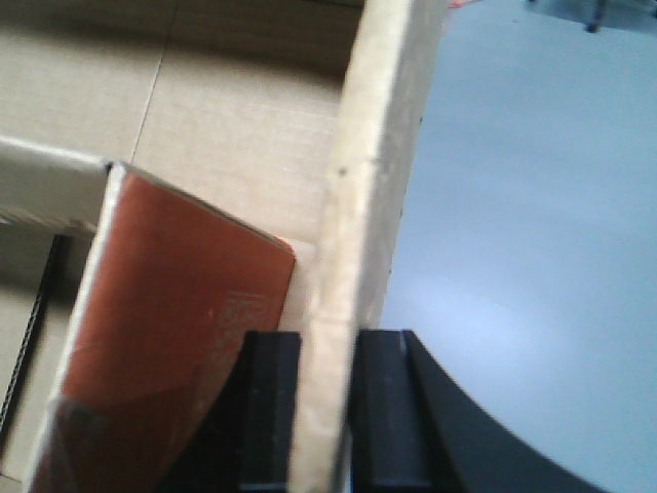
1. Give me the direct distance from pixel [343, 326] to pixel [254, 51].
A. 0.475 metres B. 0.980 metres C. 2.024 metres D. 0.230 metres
D.
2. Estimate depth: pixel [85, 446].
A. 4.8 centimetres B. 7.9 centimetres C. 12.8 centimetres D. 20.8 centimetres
C.
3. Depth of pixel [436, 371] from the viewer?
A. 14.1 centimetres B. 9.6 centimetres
B.
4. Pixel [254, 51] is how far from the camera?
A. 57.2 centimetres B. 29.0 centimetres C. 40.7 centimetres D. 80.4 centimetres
B.
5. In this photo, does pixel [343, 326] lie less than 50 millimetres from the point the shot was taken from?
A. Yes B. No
B.
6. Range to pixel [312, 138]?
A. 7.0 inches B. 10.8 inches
B.
